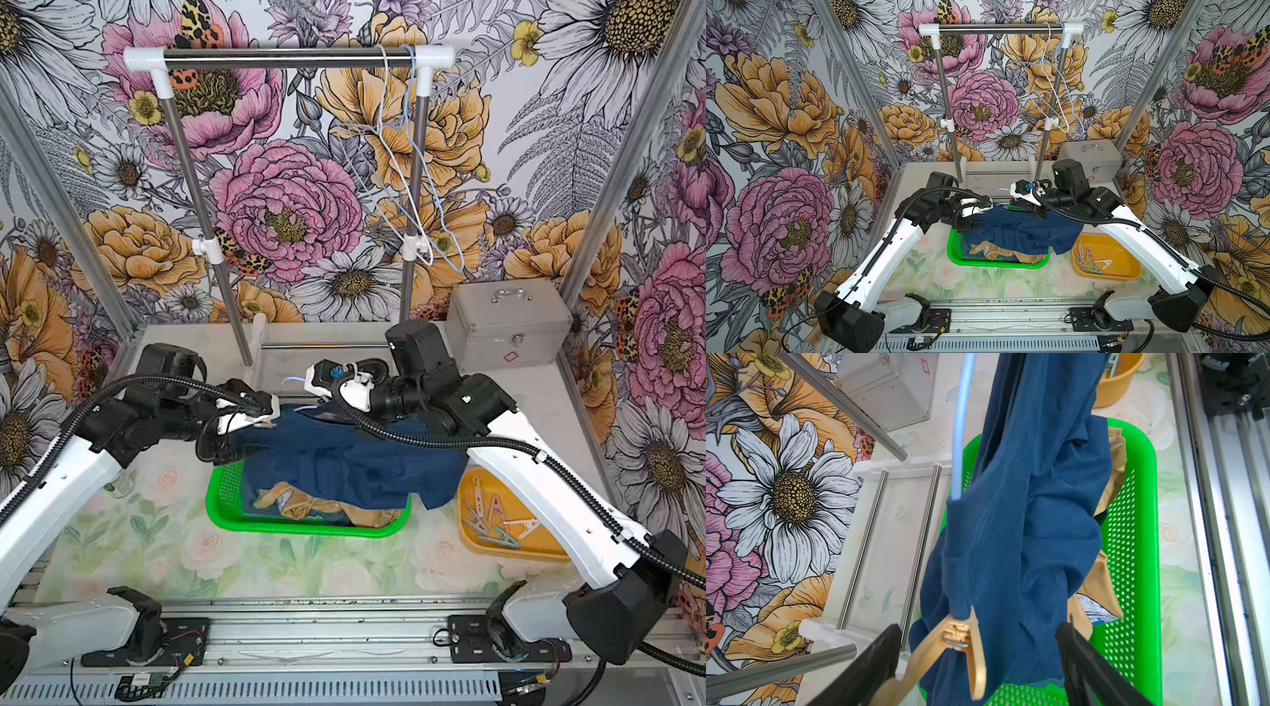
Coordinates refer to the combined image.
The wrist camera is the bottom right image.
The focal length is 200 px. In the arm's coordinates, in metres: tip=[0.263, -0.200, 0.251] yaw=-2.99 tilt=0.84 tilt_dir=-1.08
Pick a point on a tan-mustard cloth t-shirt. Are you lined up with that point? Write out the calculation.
Tan-mustard cloth t-shirt: pixel (1102, 579)
Going straight down, the gripper lands at: (984, 634)
Error right in the picture ~ 0.083 m
Error up in the picture ~ 0.031 m
Picture right, in the arm's axes = (cos(yaw), sin(yaw)) = (cos(-2.99), sin(-2.99)) = (-0.989, -0.151)
Picture up, in the arm's axes = (-sin(yaw), cos(yaw)) = (0.151, -0.989)
Move = error right * picture right + error up * picture up = 0.083 * (-0.989, -0.151) + 0.031 * (0.151, -0.989) = (-0.077, -0.043) m
Target = tip + move = (0.263, -0.200) + (-0.077, -0.043) = (0.186, -0.243) m
Length of the move = sqrt((-0.077)**2 + (-0.043)**2) = 0.088 m
Lined up (within 0.02 m)? 0.088 >= 0.02, so no
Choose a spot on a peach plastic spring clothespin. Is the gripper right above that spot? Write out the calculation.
Peach plastic spring clothespin: pixel (965, 638)
Going straight down, the gripper lands at: (984, 634)
Error right in the picture ~ -0.010 m
Error up in the picture ~ -0.002 m
Picture right, in the arm's axes = (cos(yaw), sin(yaw)) = (cos(-2.99), sin(-2.99)) = (-0.989, -0.151)
Picture up, in the arm's axes = (-sin(yaw), cos(yaw)) = (0.151, -0.989)
Move = error right * picture right + error up * picture up = -0.010 * (-0.989, -0.151) + (-0.002) * (0.151, -0.989) = (0.010, 0.003) m
Target = tip + move = (0.263, -0.200) + (0.010, 0.003) = (0.273, -0.197) m
Length of the move = sqrt(0.010**2 + 0.003**2) = 0.010 m
Lined up (within 0.02 m)? 0.010 < 0.02, so yes
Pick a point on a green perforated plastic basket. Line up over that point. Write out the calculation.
Green perforated plastic basket: pixel (1133, 536)
Going straight down, the gripper lands at: (984, 634)
Error right in the picture ~ 0.122 m
Error up in the picture ~ 0.074 m
Picture right, in the arm's axes = (cos(yaw), sin(yaw)) = (cos(-2.99), sin(-2.99)) = (-0.989, -0.151)
Picture up, in the arm's axes = (-sin(yaw), cos(yaw)) = (0.151, -0.989)
Move = error right * picture right + error up * picture up = 0.122 * (-0.989, -0.151) + 0.074 * (0.151, -0.989) = (-0.109, -0.092) m
Target = tip + move = (0.263, -0.200) + (-0.109, -0.092) = (0.154, -0.292) m
Length of the move = sqrt((-0.109)**2 + (-0.092)**2) = 0.143 m
Already lined up (within 0.02 m)? 0.143 >= 0.02, so no
